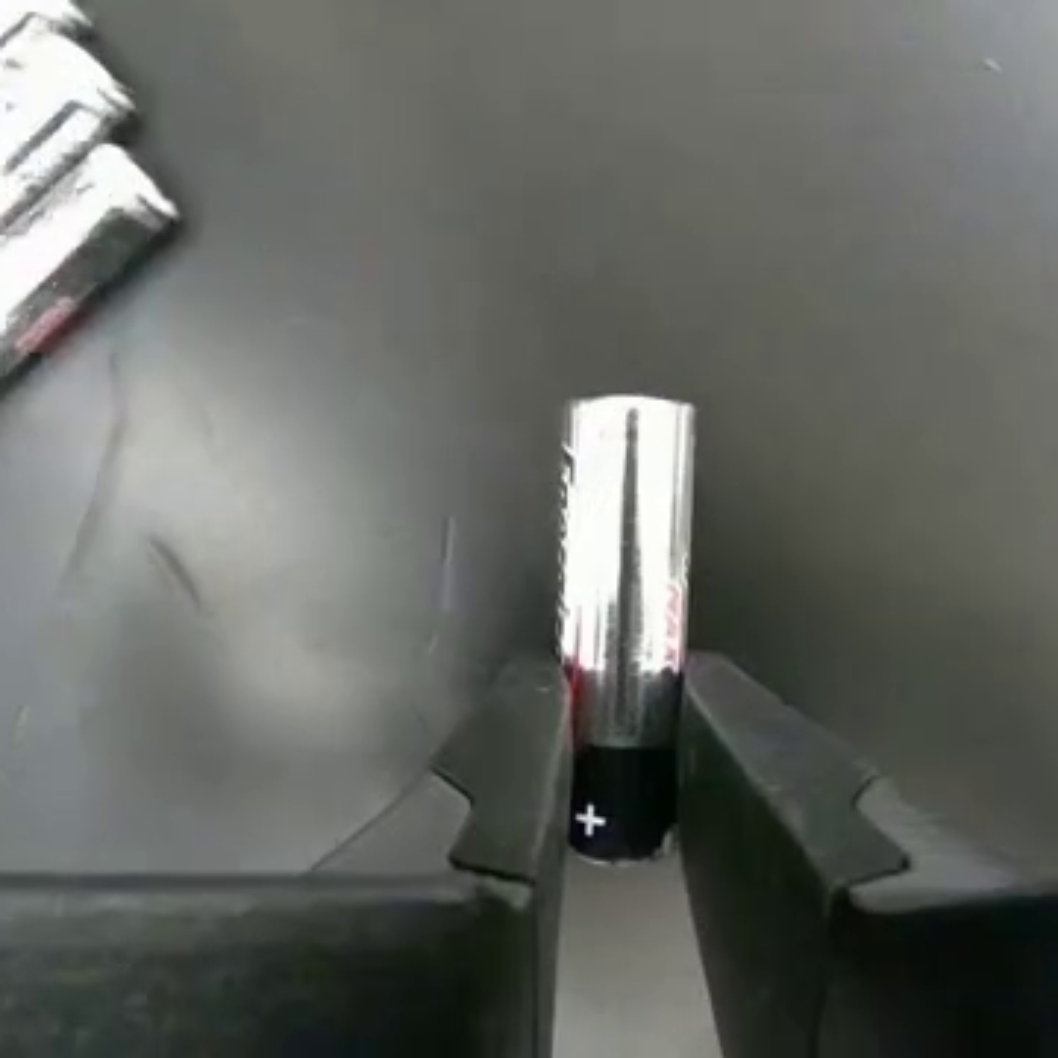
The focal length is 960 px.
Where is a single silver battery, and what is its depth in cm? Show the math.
Location: (627, 592)
Opposite edges: (614, 860), (630, 399)
Size in pixels = √((630 - 614)² + (860 - 399)²) = 461 px
Real size ≈ 4.8 cm
Distance from the camera = focal length · real size / size in pixels = 960 · 4.8 / 461 = 10.0 cm
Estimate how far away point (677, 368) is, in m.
0.11
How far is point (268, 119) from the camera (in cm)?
11.3
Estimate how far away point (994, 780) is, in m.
0.11
